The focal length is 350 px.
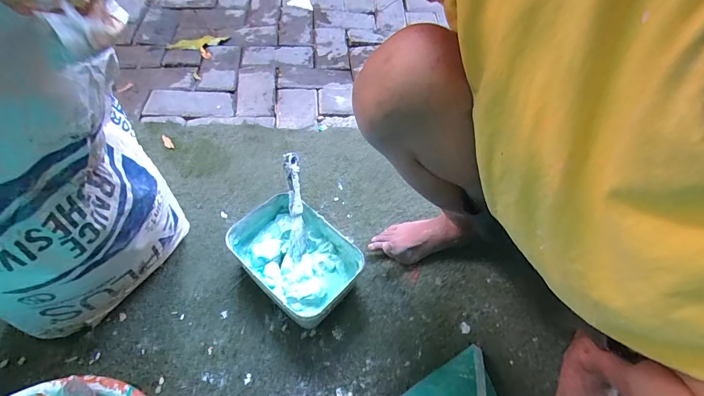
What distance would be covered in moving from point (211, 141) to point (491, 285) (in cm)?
64.1

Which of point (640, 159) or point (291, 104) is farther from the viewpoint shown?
point (291, 104)

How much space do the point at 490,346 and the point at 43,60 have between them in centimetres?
61.5

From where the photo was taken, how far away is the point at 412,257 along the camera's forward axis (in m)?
0.614

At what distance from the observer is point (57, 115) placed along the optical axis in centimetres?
27.0

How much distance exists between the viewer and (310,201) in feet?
2.274

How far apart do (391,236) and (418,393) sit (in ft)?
0.828

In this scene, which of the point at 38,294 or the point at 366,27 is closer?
the point at 38,294

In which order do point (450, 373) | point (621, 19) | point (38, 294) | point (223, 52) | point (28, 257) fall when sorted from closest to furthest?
point (621, 19) < point (28, 257) < point (38, 294) < point (450, 373) < point (223, 52)

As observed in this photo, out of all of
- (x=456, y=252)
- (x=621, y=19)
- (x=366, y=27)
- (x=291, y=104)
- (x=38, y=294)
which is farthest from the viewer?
(x=366, y=27)

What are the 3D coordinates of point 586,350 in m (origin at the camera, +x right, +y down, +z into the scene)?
(0.310, 0.202, 0.466)

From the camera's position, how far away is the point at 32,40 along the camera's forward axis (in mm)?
219

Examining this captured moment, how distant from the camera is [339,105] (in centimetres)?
90.2

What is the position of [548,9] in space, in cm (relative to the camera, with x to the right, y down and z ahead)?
(11.3, -10.9, 20.3)

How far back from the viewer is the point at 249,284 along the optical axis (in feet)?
1.905

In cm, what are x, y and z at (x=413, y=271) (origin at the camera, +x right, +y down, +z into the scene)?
(10.7, 12.8, 61.1)

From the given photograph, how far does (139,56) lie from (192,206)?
0.584m

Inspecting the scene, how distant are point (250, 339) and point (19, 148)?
0.383 m

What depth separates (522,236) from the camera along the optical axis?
31.1 cm

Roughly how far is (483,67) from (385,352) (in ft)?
1.425

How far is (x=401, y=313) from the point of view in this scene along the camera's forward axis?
0.573 metres

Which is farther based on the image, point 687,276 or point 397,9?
point 397,9

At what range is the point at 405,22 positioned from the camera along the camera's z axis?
1.208m
